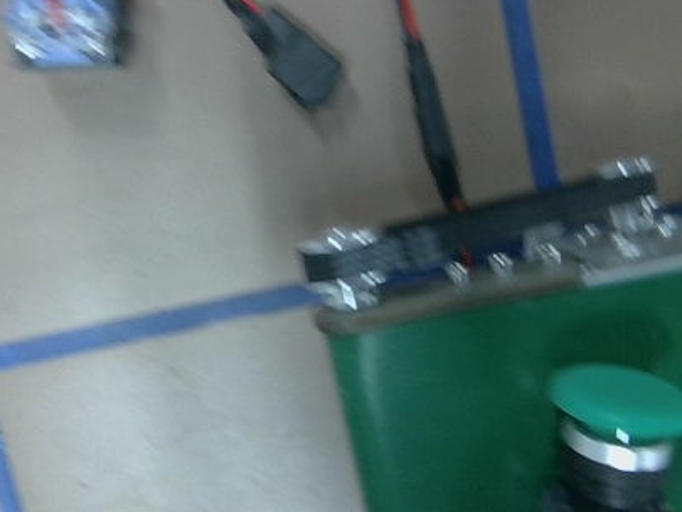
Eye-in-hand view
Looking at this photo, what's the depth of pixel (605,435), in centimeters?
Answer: 23.0
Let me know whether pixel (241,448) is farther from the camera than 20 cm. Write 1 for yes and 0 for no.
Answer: 1
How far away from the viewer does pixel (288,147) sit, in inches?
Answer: 11.7
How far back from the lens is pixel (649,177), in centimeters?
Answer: 26.0
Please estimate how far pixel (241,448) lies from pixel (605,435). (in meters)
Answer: 0.148
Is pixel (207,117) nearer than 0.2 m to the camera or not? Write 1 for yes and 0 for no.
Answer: 0
